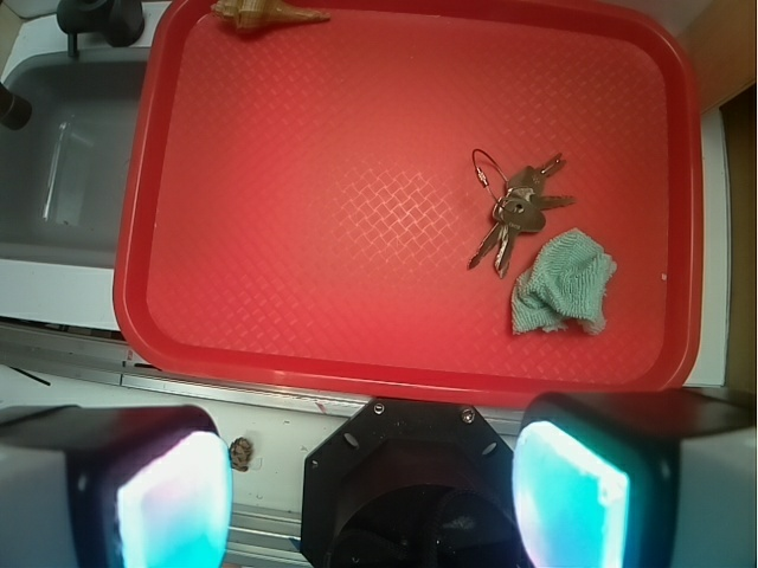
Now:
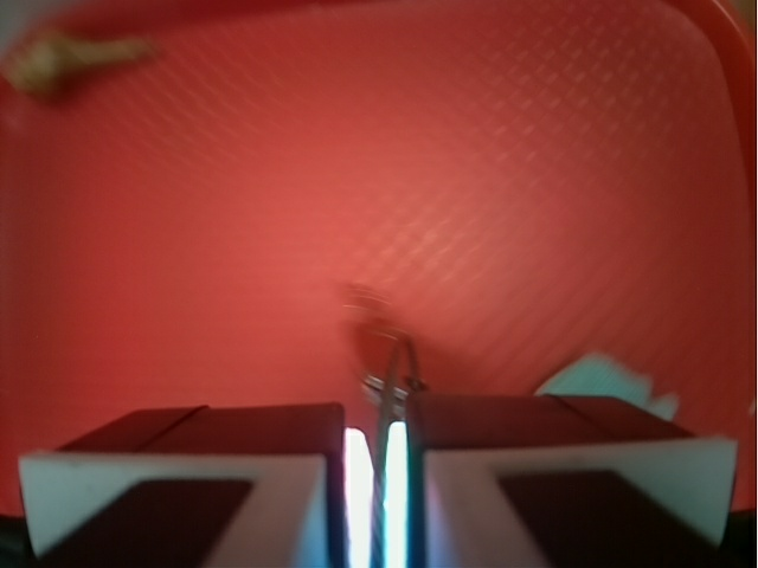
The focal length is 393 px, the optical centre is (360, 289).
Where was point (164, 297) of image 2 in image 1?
[320, 175]
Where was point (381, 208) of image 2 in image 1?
[465, 139]
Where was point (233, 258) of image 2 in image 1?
[370, 157]
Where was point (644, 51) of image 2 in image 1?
[621, 74]
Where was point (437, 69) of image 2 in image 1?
[504, 65]
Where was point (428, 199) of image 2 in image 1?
[492, 137]
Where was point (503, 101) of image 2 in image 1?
[540, 89]
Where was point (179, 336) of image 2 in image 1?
[328, 201]
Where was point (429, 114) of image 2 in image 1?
[497, 89]
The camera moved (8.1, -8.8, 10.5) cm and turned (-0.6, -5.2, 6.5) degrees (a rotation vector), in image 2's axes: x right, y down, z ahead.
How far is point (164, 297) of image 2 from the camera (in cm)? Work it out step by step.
Match in image 1: (320, 175)
Lens distortion: small
Corrected for the turn = (320, 175) rotated by (0.6, 5.2, -6.5) degrees = (343, 175)
Shift in x = 343 - 164 = 179 px
Pixels from centre = 343 - 360 = -17 px
Depth = (focal length * move right - pixels from centre * move ahead) / shift = (393 * 8.1 - (-17) * 10.5) / 179 = (3183.3 - (-178.5)) / 179 = 3361.8 / 179 = 18.8 cm
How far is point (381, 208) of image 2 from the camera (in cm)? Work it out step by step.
Match in image 1: (465, 139)
Lens distortion: small
Corrected for the turn = (465, 139) rotated by (0.6, 5.2, -6.5) degrees = (486, 117)
Shift in x = 486 - 381 = 105 px
Pixels from centre = 486 - 360 = 126 px
Depth = (focal length * move right - pixels from centre * move ahead) / shift = (393 * 8.1 - 126 * 10.5) / 105 = (3183.3 - 1323) / 105 = 1860.3 / 105 = 17.7 cm
